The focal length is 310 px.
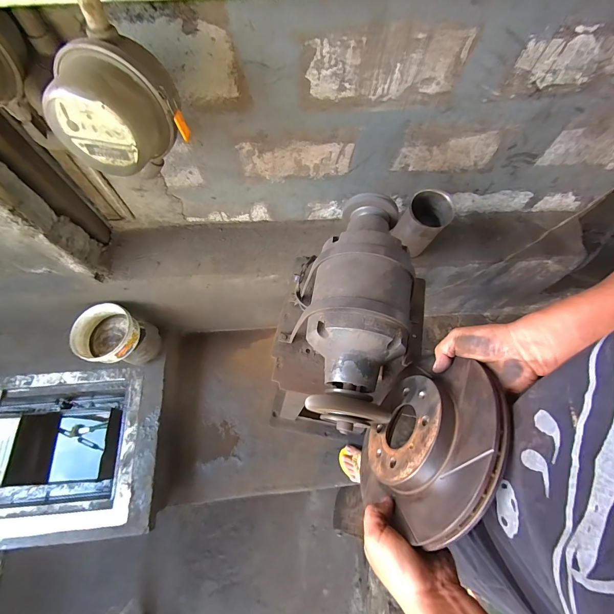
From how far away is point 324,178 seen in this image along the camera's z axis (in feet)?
2.91

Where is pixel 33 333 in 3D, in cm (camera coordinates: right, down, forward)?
(-107.2, 10.3, 122.6)

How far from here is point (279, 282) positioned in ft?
3.49

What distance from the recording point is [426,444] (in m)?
0.36

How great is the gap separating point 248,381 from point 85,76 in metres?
1.14

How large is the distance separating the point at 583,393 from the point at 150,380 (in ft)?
4.19

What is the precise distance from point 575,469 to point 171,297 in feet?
3.68

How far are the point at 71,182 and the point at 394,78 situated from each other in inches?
33.08

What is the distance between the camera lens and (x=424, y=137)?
796 millimetres

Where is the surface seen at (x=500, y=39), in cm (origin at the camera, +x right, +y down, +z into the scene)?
(37.2, -51.4, 60.0)

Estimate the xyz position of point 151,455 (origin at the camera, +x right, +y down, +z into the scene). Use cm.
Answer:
(-55.7, 52.9, 111.7)

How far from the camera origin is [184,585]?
1680 millimetres

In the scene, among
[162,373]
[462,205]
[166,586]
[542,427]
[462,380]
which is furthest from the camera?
[166,586]

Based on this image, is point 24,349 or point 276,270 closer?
point 276,270

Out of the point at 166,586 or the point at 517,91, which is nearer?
the point at 517,91

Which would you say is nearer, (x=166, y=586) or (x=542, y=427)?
(x=542, y=427)

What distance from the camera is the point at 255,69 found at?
62.7cm

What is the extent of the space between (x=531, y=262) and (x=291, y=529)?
181.9cm

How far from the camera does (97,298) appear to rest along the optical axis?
1056 mm

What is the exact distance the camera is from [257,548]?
175.5 centimetres

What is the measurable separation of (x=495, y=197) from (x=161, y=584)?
2.37 metres

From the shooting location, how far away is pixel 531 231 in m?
1.06

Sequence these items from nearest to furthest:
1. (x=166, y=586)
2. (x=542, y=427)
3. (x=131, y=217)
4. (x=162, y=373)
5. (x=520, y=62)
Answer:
1. (x=542, y=427)
2. (x=520, y=62)
3. (x=131, y=217)
4. (x=162, y=373)
5. (x=166, y=586)
